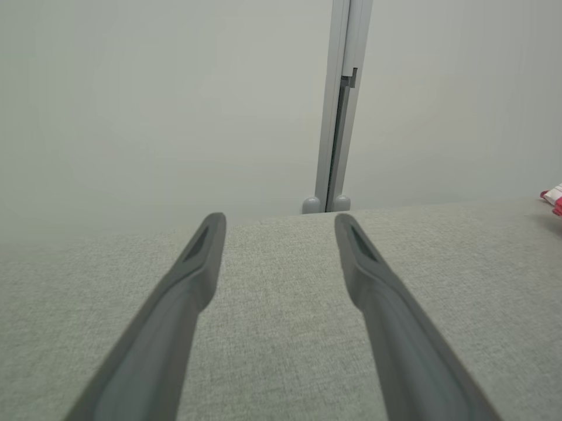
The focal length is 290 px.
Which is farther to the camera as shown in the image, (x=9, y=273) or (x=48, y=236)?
(x=48, y=236)

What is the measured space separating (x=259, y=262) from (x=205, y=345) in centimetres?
8.6

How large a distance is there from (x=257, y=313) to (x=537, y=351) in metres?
0.171

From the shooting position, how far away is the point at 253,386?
0.148m

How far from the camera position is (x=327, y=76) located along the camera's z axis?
20.29 inches

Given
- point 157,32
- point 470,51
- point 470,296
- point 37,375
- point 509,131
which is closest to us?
point 37,375

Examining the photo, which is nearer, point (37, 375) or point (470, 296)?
point (37, 375)

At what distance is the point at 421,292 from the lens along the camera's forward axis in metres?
0.207

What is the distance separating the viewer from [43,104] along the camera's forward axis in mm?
464

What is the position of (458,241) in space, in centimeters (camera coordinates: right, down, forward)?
(17.2, 3.0, 27.2)

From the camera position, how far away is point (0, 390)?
5.73 inches

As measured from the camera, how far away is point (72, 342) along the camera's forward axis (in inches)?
6.78

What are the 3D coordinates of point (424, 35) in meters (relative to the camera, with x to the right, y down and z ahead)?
(0.264, -0.325, 0.505)

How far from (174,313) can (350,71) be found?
1.819 ft

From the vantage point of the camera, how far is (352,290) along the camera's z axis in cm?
8.2

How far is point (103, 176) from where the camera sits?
21.17 inches

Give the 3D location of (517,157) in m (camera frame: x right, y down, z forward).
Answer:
(0.584, -0.131, 0.675)

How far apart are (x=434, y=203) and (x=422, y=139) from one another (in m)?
0.179

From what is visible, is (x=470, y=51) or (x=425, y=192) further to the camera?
(x=425, y=192)

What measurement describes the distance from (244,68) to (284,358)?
1.530ft

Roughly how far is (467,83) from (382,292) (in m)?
0.671

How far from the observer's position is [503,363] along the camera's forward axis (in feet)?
0.516

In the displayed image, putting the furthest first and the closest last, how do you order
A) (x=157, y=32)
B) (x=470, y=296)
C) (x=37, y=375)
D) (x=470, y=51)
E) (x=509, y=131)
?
1. (x=509, y=131)
2. (x=470, y=51)
3. (x=157, y=32)
4. (x=470, y=296)
5. (x=37, y=375)
